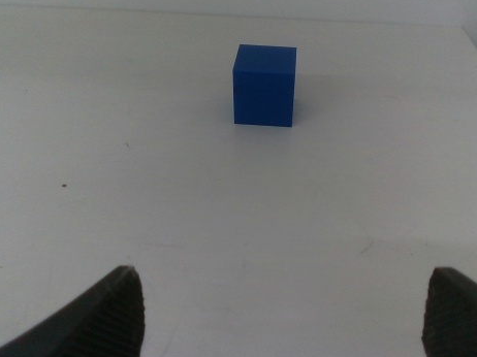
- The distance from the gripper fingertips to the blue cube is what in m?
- ~0.286 meters
